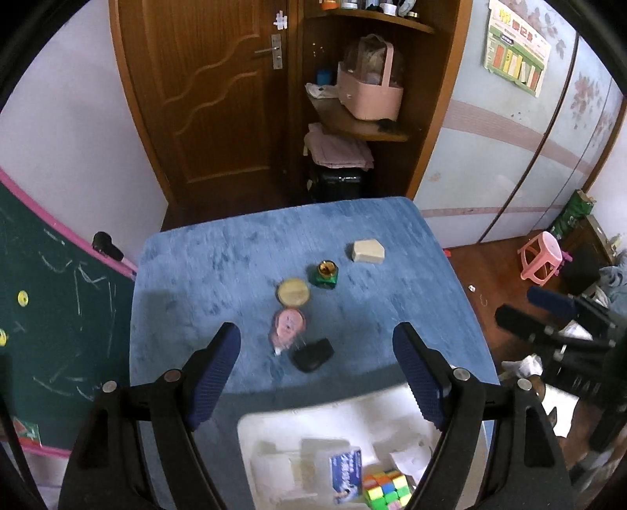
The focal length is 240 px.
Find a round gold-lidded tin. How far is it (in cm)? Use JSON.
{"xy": [293, 292], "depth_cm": 39.3}
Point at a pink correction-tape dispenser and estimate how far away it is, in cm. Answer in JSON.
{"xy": [288, 326], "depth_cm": 35.8}
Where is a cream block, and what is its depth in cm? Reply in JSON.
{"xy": [368, 251], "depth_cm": 43.1}
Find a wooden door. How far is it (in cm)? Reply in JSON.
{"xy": [212, 90], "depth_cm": 86.5}
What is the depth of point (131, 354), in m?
0.32
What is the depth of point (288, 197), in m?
1.45
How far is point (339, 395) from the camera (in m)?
0.32
